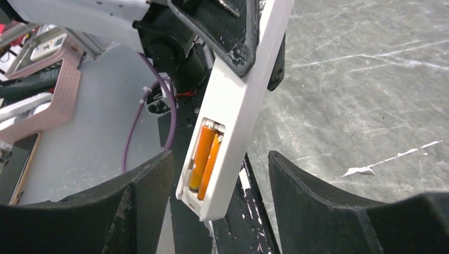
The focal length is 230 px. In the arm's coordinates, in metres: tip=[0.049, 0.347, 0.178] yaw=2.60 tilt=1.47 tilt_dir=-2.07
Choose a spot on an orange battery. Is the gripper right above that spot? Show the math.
Orange battery: at (218, 137)
Spot straight below the gripper: (219, 154)
Gap right in the image ≈ 0.004 m
Gap up in the image ≈ 0.006 m
Image right, in the arm's axes = (cos(yaw), sin(yaw)) = (cos(2.60), sin(2.60)) = (-0.857, 0.516)
Image up, in the arm's axes = (-sin(yaw), cos(yaw)) = (-0.516, -0.857)
Move = gap right × image right + gap up × image up = 0.004 × (-0.857, 0.516) + 0.006 × (-0.516, -0.857) = (-0.007, -0.003) m
Target = tip + move = (0.049, 0.347) + (-0.007, -0.003) = (0.042, 0.344) m
Length of the move = √((-0.007)² + (-0.003)²) = 0.008 m
Lined up (within 0.02 m)? 0.008 < 0.02, so yes
